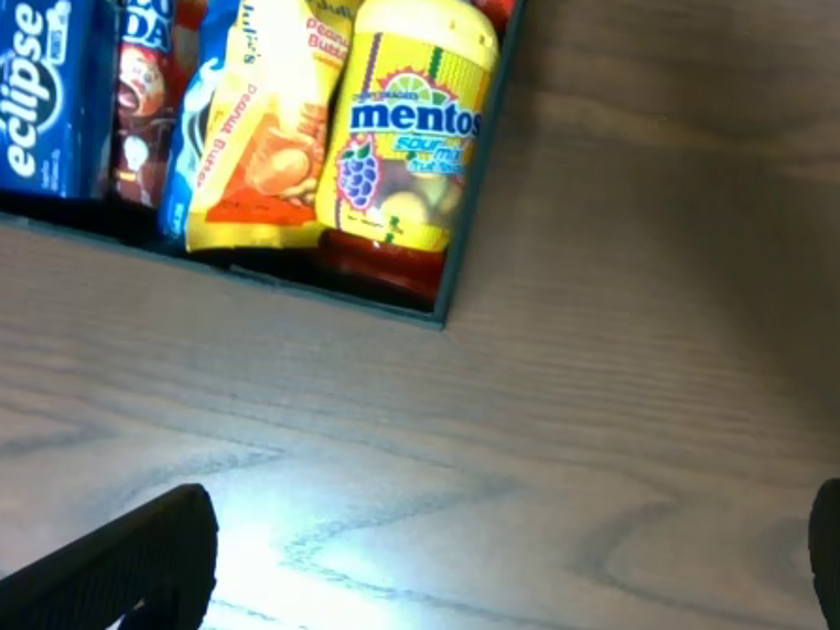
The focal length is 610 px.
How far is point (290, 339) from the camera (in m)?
0.296
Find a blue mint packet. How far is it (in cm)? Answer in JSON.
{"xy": [55, 25], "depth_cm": 22.5}
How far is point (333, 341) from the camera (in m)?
0.298
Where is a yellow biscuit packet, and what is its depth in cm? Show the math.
Location: (290, 31)
Endpoints: (215, 96), (325, 121)
Apparent size = sqrt((325 - 215)^2 + (121 - 96)^2) = 113 px
True size: about 3.9 cm
Depth = focal length * true size / apparent size = 610 * 3.9 / 113 = 21.1 cm
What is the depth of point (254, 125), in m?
0.220
